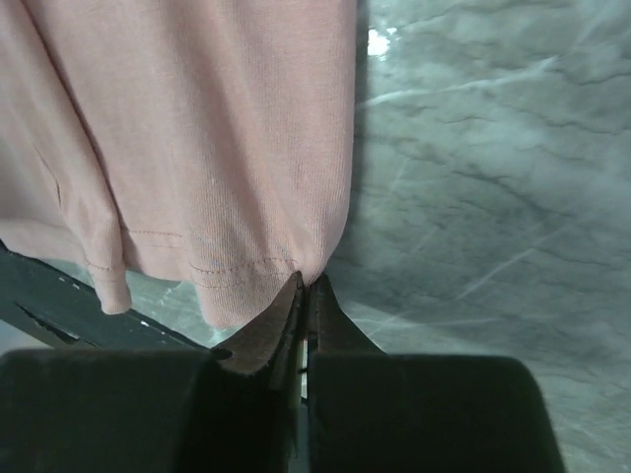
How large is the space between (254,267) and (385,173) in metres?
0.066

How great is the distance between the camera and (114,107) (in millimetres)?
137

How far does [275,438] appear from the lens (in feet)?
0.211

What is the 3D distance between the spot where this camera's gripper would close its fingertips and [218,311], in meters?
0.044

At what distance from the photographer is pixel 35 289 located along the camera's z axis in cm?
26.7

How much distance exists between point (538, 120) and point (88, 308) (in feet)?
0.901

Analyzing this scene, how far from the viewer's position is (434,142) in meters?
0.101

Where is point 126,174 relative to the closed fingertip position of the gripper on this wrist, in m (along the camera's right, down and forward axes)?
(-0.074, -0.043, 0.007)

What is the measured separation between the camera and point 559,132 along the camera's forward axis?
8.8cm

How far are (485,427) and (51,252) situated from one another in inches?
9.95

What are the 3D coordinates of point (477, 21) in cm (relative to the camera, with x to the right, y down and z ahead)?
(3.3, -4.5, 8.1)

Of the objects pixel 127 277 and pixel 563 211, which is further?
pixel 127 277

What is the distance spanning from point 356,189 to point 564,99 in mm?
57

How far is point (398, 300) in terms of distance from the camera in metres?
0.141

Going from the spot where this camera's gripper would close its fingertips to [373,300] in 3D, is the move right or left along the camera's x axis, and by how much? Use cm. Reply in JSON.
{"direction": "right", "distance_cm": 2.4}

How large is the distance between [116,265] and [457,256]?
0.523 feet

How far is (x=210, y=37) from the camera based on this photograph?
0.107 m

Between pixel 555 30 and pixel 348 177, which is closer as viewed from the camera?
pixel 555 30

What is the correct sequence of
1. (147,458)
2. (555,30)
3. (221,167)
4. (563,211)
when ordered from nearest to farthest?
1. (147,458)
2. (555,30)
3. (563,211)
4. (221,167)

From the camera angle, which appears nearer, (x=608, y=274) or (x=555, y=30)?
(x=555, y=30)

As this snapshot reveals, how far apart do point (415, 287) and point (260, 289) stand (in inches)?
2.42

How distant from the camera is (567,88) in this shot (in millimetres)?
82

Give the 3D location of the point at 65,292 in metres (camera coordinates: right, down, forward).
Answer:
(-0.170, 0.038, 0.253)

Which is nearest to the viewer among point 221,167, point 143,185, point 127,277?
point 221,167

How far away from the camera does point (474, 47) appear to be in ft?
0.277

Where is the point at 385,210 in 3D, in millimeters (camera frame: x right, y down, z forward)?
(19, -7, 119)

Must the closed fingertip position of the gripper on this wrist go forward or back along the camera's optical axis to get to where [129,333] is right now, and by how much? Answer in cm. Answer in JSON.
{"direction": "forward", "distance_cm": 10.3}
